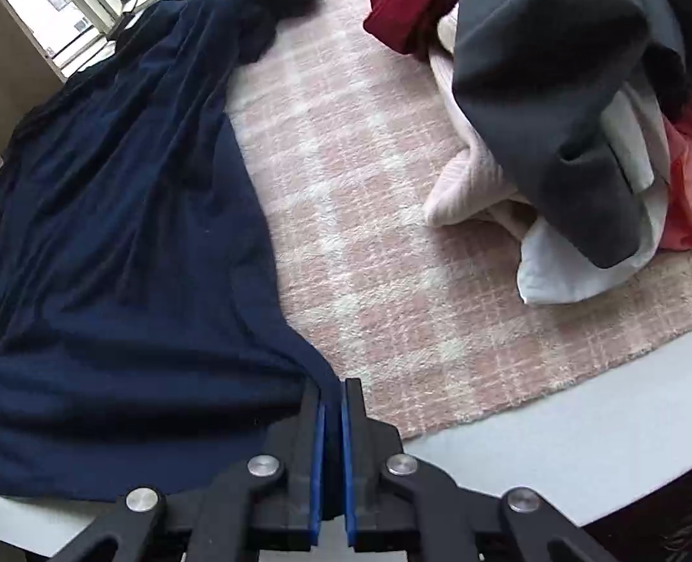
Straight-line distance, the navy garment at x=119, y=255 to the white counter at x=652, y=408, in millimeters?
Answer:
Roughly 348 millimeters.
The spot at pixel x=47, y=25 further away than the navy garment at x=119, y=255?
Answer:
yes
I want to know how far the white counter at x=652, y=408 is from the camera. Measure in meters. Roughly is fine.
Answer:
It's roughly 0.15 meters from the lens.
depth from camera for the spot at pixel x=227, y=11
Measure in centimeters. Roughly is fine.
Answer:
Somewhere near 31 centimeters.
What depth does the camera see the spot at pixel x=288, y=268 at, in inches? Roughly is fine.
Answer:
The spot at pixel x=288, y=268 sits about 9 inches away.
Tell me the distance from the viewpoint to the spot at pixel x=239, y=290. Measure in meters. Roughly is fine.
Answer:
I'd say 0.22 meters.
